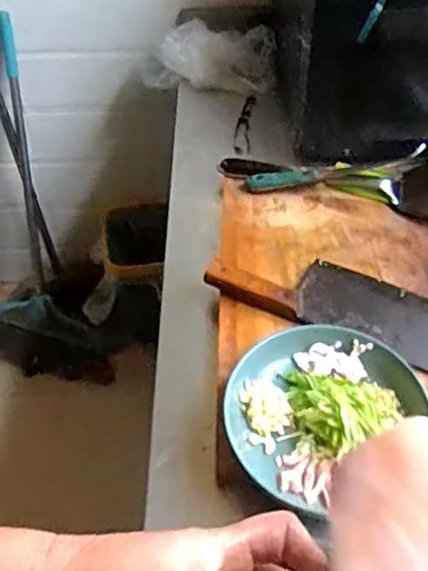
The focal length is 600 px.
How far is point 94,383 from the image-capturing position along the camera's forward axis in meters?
1.516

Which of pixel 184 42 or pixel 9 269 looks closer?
pixel 184 42

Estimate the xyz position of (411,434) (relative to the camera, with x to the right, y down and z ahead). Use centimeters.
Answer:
(8.3, 6.1, 25.7)

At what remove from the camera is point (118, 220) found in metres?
1.492

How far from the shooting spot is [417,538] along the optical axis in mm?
240

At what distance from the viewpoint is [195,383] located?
65.4 centimetres

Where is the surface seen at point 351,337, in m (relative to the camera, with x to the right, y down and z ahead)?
(0.142, 0.052, 0.624)

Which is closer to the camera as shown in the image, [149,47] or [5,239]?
[149,47]

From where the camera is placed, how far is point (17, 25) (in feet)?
3.714

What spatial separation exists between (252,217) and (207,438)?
1.023 ft

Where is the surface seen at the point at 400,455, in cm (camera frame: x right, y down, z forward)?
(7.7, 6.9, 25.4)

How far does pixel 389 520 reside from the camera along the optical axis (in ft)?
0.810

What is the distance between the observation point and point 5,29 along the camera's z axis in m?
1.097

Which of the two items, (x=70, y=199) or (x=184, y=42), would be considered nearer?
(x=184, y=42)

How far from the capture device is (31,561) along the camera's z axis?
1.026 ft

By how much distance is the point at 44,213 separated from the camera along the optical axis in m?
1.514

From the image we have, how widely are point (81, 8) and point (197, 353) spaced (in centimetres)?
78.8

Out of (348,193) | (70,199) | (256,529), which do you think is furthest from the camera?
(70,199)

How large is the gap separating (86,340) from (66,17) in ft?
2.492

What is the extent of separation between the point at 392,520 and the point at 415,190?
641mm

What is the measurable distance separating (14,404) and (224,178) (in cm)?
97.7

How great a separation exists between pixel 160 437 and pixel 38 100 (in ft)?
2.974

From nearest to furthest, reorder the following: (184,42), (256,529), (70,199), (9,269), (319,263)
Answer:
(256,529) → (319,263) → (184,42) → (70,199) → (9,269)
